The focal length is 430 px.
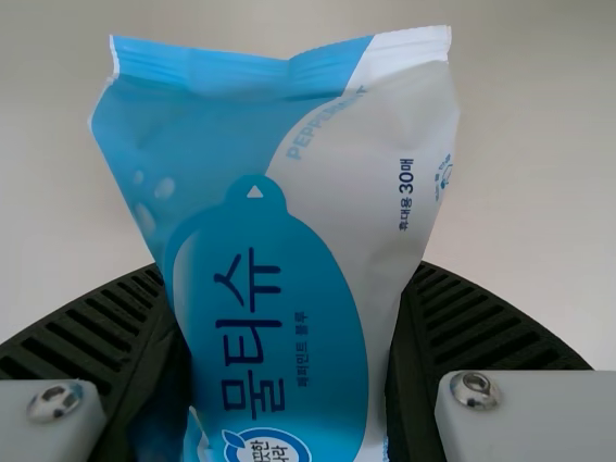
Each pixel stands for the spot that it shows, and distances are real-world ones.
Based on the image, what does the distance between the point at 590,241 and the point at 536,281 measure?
0.153 ft

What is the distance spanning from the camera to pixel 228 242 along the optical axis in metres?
0.08

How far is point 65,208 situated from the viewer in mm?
261

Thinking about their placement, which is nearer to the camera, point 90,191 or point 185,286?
point 185,286

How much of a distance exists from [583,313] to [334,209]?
0.957 ft

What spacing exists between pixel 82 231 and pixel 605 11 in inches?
14.07

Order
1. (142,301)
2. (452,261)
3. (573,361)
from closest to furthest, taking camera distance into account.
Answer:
(573,361)
(142,301)
(452,261)

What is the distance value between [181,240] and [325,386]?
4.3cm

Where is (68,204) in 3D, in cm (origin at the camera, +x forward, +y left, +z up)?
(26.1, 14.5, 1.6)

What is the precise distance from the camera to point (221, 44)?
0.25 m

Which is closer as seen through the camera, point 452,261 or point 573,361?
point 573,361

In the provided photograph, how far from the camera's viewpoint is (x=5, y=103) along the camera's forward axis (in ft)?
0.82

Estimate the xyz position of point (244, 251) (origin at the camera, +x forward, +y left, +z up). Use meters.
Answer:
(0.084, 0.012, -0.004)

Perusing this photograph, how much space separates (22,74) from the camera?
248 millimetres

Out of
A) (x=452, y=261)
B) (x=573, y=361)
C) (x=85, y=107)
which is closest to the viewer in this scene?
(x=573, y=361)

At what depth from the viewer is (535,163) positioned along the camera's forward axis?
0.27m

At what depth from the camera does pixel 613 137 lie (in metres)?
0.27

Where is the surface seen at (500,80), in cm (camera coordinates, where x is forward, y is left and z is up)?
(26.5, -12.3, 9.6)

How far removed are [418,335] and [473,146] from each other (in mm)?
215

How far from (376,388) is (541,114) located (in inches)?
9.84

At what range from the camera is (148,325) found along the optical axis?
3.57 inches

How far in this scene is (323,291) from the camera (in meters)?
0.09

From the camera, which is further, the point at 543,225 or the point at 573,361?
the point at 543,225
